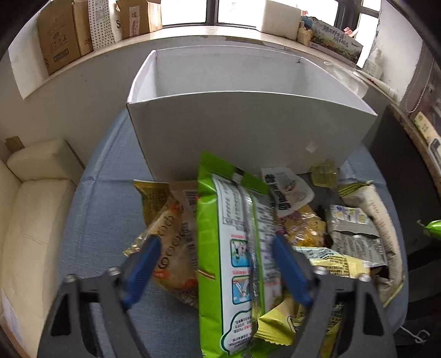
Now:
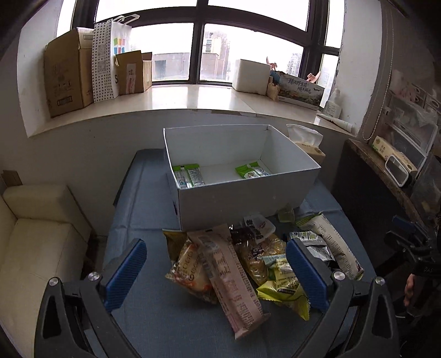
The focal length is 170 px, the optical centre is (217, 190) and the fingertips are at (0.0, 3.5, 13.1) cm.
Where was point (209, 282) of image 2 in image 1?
[194, 276]
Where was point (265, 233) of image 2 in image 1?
[294, 202]
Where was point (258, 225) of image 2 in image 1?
[284, 186]
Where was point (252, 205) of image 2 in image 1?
[275, 150]
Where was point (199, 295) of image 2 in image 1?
[176, 294]
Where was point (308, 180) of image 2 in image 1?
[358, 130]
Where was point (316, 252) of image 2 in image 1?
[366, 247]
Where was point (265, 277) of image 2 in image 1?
[279, 293]
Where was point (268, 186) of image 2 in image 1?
[300, 118]
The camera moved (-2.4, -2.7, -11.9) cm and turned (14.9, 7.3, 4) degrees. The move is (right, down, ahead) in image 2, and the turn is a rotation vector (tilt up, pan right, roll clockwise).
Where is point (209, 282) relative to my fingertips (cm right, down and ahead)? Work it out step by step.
In image 1: (194, 276)
Lens distortion: large, but it has little effect on this depth
Corrected for the turn = (194, 276) rotated by (-14.9, -7.3, -4) degrees = (174, 348)
Disparity in y = 348 - 282 = 66 px
Pixels from centre = 348 - 190 = 158 px
Depth = (focal length * move down - pixels from centre * move ahead) / disparity = (170 * (-2.7) - 158 * (-11.9)) / 66 = (-459 - (-1880.2)) / 66 = 1421.2 / 66 = 21.5 cm
Right of the camera ≈ -1.2 cm
Down from the camera ≈ 13.1 cm
Offset = (right, down, depth) - fingertips = (-1.2, 13.1, 21.5) - (0.0, 3.5, 13.1) = (-1.2, 9.6, 8.4) cm
If I closed now, would that point be between the fingertips? no
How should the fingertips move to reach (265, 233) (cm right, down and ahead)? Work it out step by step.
In image 1: (294, 202)
Lens distortion: small
Corrected for the turn = (294, 202) rotated by (-14.9, -7.3, -4) degrees = (274, 242)
Disparity in x = 274 - 265 = 9 px, too small to triangulate
Estimated depth ≈ 26.8 cm
Right of the camera ≈ 7.9 cm
Down from the camera ≈ 7.2 cm
Offset = (right, down, depth) - fingertips = (7.9, 7.2, 26.8) - (0.0, 3.5, 13.1) = (7.9, 3.7, 13.7) cm
If I closed now, would that point be between the fingertips? no
